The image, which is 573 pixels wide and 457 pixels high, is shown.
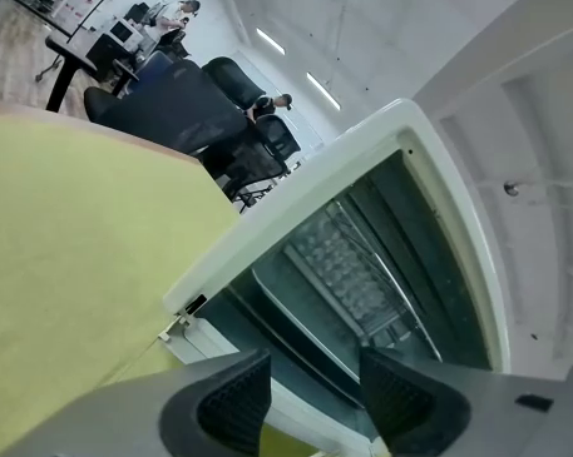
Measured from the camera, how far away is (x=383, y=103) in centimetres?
333.9

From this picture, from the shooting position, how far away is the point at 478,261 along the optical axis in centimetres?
10.6

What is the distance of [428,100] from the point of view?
1099 millimetres

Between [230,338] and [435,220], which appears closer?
[435,220]

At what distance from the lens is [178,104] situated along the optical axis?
0.730 meters

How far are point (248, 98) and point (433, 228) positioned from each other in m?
1.014

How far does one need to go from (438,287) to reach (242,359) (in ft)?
0.724

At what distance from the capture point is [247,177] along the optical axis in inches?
54.61

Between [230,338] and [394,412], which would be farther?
[230,338]

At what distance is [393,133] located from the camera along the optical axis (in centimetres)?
10.6

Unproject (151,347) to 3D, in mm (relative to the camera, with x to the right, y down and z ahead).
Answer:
(-116, 93, 124)

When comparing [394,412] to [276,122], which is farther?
[276,122]

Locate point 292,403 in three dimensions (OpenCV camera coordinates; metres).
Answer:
(0.000, 0.179, 0.147)

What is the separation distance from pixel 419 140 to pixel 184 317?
0.224 metres

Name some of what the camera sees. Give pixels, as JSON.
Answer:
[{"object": "thin wire rack", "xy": [386, 276]}, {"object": "silver embossed baking tray", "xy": [345, 268]}]

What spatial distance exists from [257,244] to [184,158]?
467 millimetres

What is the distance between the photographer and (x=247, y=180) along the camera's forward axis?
1422 mm

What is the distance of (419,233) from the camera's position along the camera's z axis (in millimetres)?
157
